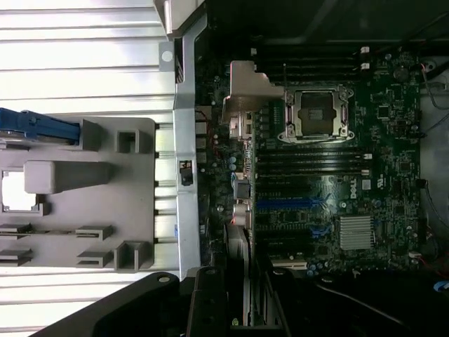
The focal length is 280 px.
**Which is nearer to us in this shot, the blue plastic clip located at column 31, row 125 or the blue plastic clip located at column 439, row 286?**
The blue plastic clip located at column 31, row 125

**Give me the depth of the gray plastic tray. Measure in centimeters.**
37.9cm

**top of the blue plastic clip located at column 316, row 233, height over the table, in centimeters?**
2.0cm

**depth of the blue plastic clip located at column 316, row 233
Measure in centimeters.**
36.0cm

